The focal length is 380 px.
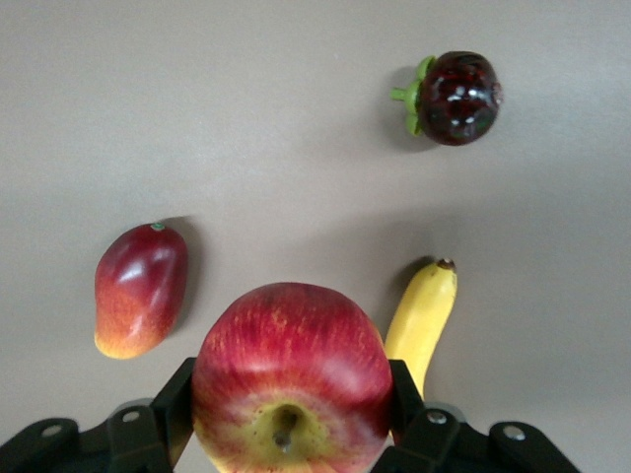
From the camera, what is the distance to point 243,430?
0.119 meters

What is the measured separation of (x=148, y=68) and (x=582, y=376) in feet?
1.495

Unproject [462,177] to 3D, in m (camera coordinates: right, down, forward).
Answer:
(0.116, -0.051, 0.306)

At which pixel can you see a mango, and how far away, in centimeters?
[140, 288], 28.0 centimeters

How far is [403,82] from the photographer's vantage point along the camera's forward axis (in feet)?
0.954

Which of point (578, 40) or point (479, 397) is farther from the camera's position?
point (479, 397)

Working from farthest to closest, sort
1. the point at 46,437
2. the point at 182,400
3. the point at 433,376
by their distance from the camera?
the point at 433,376, the point at 182,400, the point at 46,437

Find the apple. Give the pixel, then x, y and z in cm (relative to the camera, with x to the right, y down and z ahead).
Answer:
(290, 370), at (-0.8, 3.8, 11.3)

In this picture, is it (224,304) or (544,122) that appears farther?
(224,304)

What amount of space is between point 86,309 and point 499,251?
36.9cm

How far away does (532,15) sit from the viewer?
0.907 feet

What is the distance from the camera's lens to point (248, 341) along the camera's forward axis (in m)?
0.118

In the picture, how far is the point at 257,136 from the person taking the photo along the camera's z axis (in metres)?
0.304

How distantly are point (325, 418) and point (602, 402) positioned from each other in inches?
14.27

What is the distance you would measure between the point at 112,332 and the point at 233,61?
0.749 feet

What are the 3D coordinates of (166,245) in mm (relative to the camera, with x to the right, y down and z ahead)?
(-114, 4, 286)

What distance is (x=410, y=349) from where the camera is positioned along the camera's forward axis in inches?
11.94

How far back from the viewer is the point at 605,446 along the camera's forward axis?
361mm

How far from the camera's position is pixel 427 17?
279 mm
